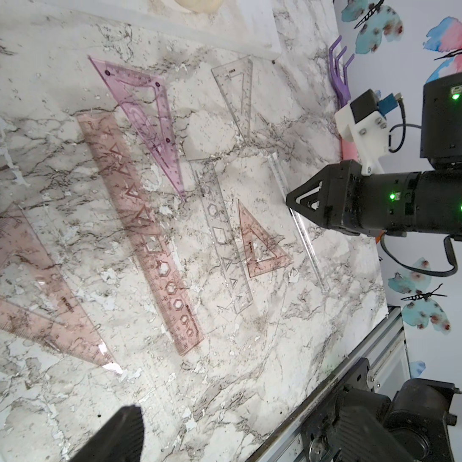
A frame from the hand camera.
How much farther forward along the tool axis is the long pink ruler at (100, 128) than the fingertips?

roughly 19.4 cm

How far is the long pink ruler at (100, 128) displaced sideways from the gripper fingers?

left: 11.6 cm

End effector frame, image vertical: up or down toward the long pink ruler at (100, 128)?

up

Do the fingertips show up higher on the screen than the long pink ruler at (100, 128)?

no

